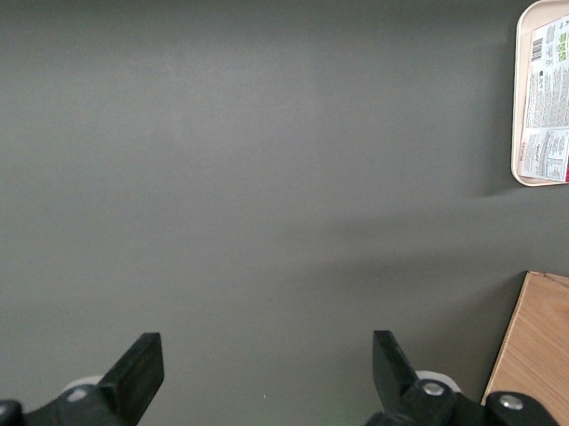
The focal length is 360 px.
What's the 3D distance point (420,267) to point (89,30)? In centimetres, please. Roughly is fine. Write numbers in words.
sixty-two centimetres
Which one's nearer, point (89,30) or point (315,352)?
point (89,30)
Please tell me the depth of point (420,267) as seen from the camera. In centimetres, please. Roughly is fine. Write numbers in words.
fifty-nine centimetres
Give me the depth of point (320,168). In centimetres, please. Roughly is fine. Write numbers in words.
fifty-six centimetres
Estimate how far from the lens point (440,236) is. In centimetres, please. Roughly is fine. Write numbers in words.
fifty-eight centimetres
distance camera point (499,8)
In centimetres, please. Roughly is fine. Write numbers in words.
fifty centimetres
Distance of point (310,304) from the lens? In centimetres, please. Roughly is fine. Write numbers in words.
sixty-one centimetres
